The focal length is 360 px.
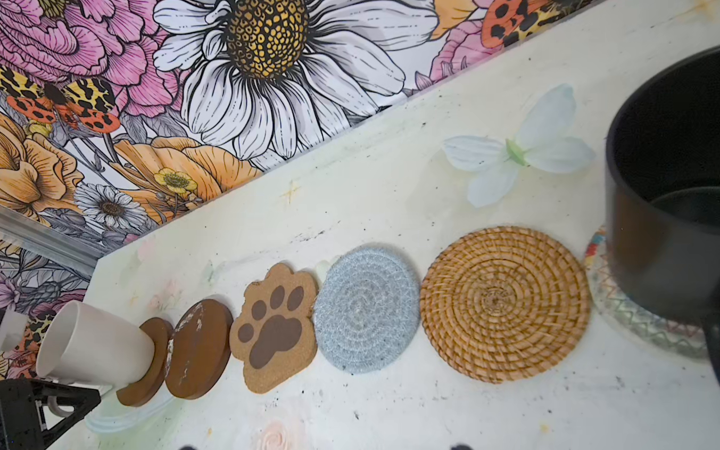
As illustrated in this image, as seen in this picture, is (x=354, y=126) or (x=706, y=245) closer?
(x=706, y=245)

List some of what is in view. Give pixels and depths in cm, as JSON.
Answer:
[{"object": "cream-white mug", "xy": [93, 346], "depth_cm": 35.0}, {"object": "end brown disc", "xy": [133, 382], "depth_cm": 40.3}]

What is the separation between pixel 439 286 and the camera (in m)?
0.28

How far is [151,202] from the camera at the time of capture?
59.7 cm

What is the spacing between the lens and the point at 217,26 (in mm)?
371

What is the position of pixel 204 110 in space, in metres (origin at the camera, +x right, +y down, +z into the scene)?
(-0.201, -0.134, 0.451)

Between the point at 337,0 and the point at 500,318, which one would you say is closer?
the point at 500,318

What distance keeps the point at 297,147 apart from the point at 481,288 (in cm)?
32.7

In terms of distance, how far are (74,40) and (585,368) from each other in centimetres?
54.0

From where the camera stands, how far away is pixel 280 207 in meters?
0.44

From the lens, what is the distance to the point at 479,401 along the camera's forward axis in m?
0.24

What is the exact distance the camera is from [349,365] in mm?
288

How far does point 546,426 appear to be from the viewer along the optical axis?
0.21 m

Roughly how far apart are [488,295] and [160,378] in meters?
0.39

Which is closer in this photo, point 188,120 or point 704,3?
point 704,3

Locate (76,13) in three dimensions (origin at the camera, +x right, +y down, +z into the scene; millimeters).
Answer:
(-289, -200, 355)

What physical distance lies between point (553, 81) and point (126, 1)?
401 mm

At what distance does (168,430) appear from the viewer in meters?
0.36
